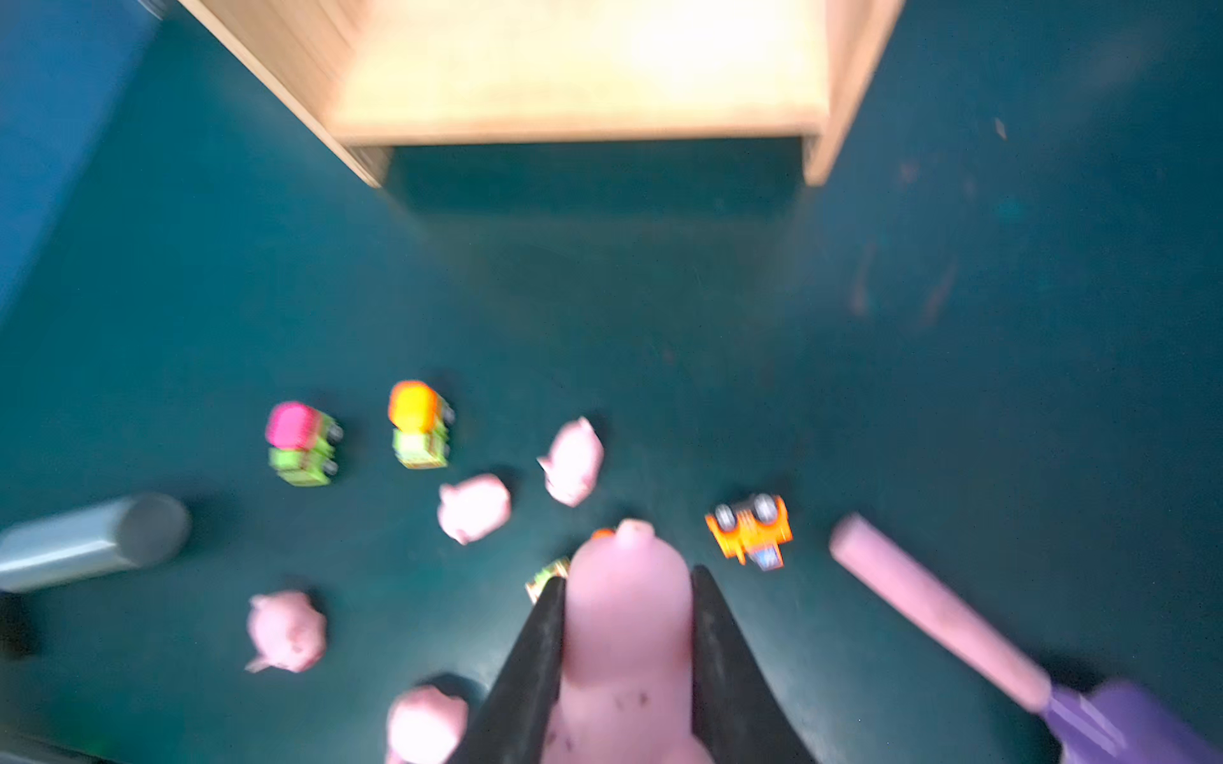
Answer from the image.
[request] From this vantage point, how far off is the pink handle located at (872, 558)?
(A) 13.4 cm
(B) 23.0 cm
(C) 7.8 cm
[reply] B
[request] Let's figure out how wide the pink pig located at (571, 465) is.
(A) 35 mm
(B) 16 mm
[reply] A
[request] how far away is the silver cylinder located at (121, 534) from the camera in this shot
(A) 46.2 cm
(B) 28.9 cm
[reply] B
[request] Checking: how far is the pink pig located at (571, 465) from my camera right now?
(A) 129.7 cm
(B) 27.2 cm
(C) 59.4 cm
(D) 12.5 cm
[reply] B
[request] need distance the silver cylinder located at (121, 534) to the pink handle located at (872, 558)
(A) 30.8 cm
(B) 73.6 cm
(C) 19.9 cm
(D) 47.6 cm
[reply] D
